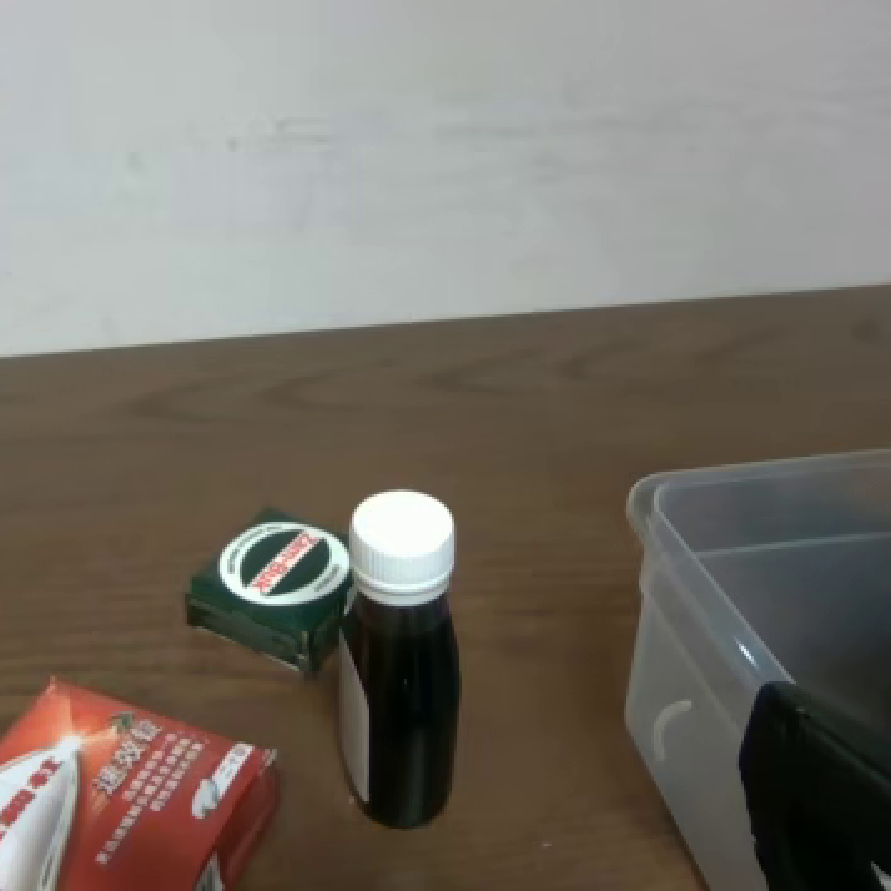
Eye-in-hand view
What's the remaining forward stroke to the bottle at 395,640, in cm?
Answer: 11 centimetres.
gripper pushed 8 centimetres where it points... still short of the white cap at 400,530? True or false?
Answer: True.
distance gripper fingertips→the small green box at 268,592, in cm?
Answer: 24 centimetres.
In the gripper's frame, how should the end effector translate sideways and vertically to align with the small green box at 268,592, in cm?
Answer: Left 3 centimetres, then down 13 centimetres.
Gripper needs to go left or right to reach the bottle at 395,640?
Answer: Right.
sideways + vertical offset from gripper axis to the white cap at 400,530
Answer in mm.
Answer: Right 18 millimetres, then down 49 millimetres.
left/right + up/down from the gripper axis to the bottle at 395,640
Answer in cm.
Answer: Right 2 centimetres, then down 8 centimetres.
